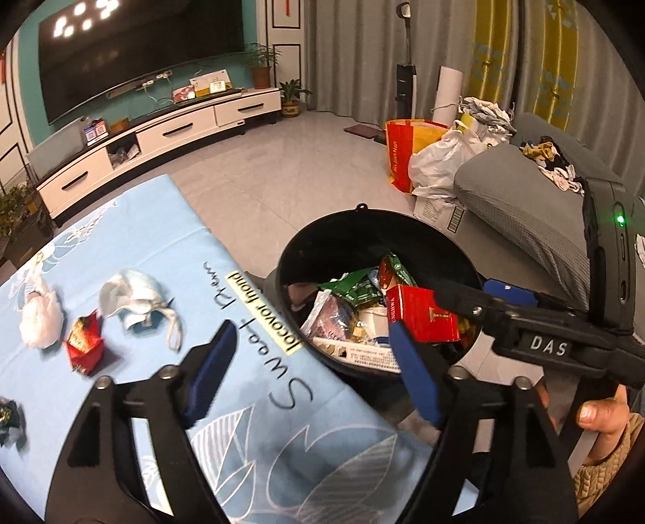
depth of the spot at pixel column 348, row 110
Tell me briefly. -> Somewhere near 2.080 metres.
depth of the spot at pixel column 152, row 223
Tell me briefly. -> Somewhere near 0.318 metres.
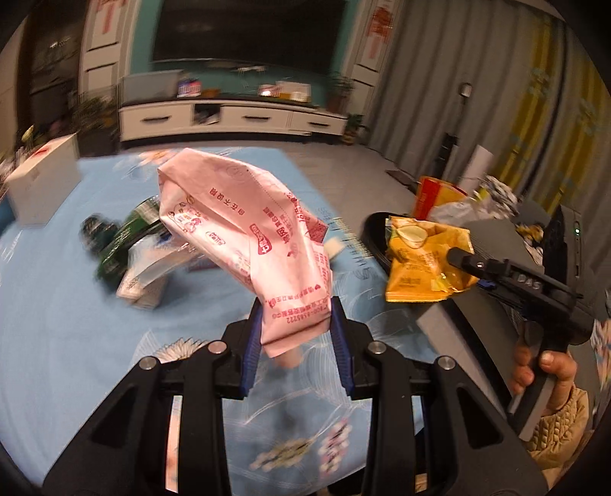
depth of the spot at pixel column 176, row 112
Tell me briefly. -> Somewhere near 1.443 metres.
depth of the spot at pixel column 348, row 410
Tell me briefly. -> Somewhere near 0.197 metres.
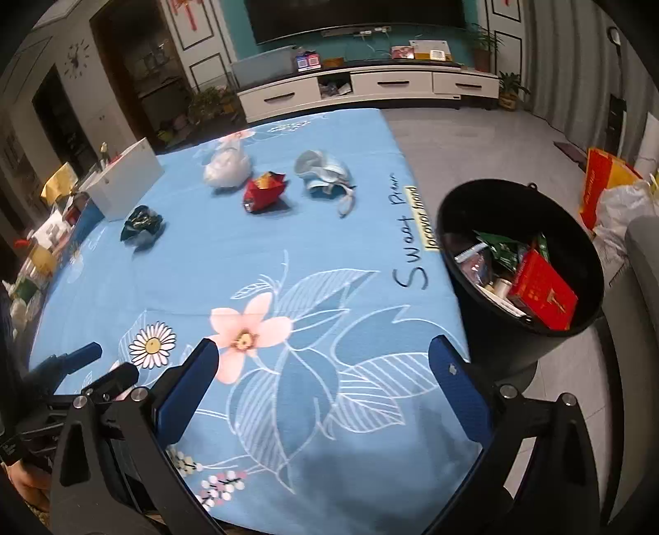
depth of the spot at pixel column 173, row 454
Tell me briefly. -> Somewhere near 0.146 metres.
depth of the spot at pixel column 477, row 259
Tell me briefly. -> Somewhere near 0.297 metres.
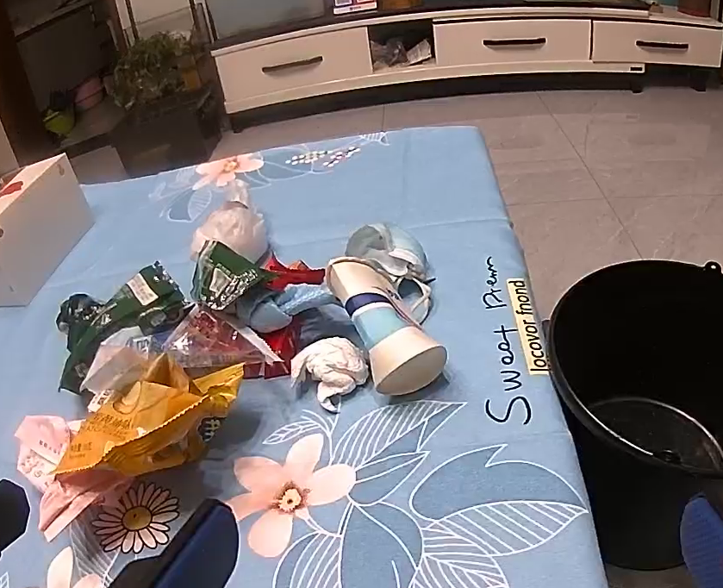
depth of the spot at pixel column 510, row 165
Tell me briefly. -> Somewhere near 1.496 metres.
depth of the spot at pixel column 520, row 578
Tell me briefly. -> Somewhere near 0.253 metres.
